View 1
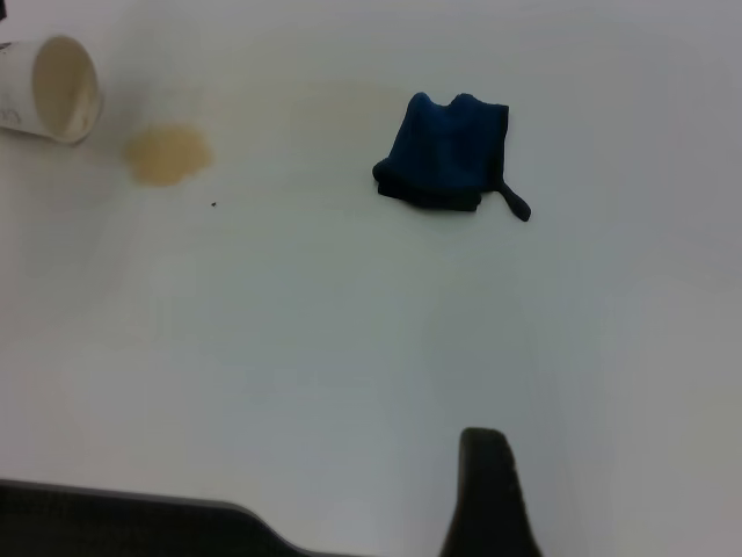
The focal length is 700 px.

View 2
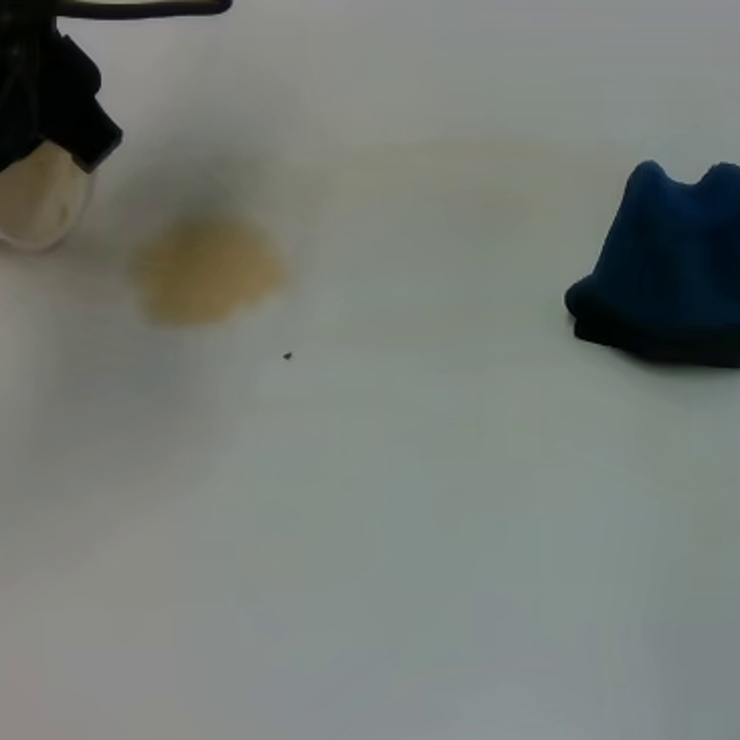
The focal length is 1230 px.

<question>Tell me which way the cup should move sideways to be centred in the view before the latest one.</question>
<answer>Right.</answer>
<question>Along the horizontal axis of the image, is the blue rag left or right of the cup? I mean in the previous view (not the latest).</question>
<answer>Right.</answer>
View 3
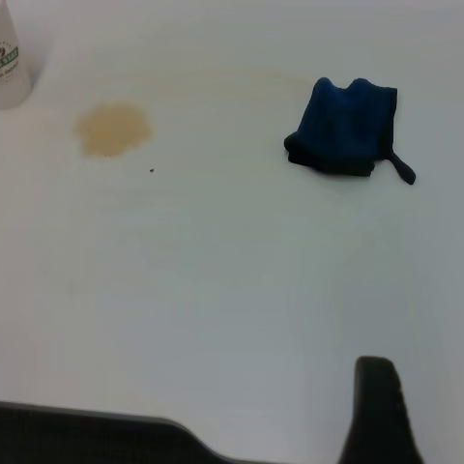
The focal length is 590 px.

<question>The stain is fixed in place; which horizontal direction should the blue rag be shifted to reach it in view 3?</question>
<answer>Left.</answer>
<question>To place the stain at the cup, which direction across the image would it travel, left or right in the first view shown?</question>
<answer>Left.</answer>
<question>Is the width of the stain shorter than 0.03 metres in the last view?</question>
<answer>No.</answer>
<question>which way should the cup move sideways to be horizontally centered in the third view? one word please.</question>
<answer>Right.</answer>
